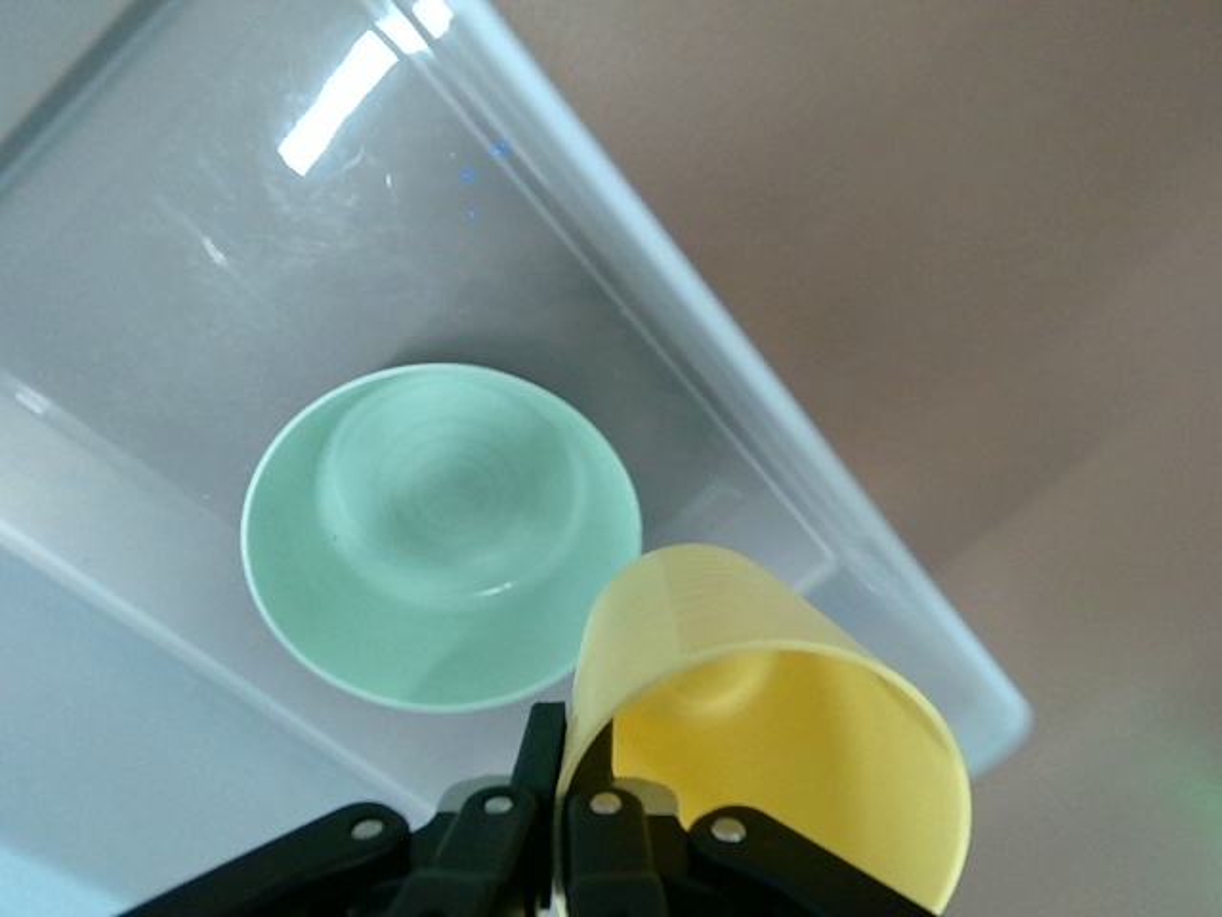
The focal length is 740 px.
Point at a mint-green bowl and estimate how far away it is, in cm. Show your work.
Pixel: (440, 516)
Endpoints: (344, 689), (522, 381)
Size in pixels = sqrt((522 - 344)**2 + (689 - 381)**2) = 356 px
Physical size ~ 12.7 cm
Distance = focal length * physical size / size in pixels = 740 * 12.7 / 356 = 26.4 cm
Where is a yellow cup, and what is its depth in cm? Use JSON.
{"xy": [739, 698], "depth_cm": 21.0}
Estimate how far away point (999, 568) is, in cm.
33.2
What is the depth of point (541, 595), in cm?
29.8
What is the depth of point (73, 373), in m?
0.240
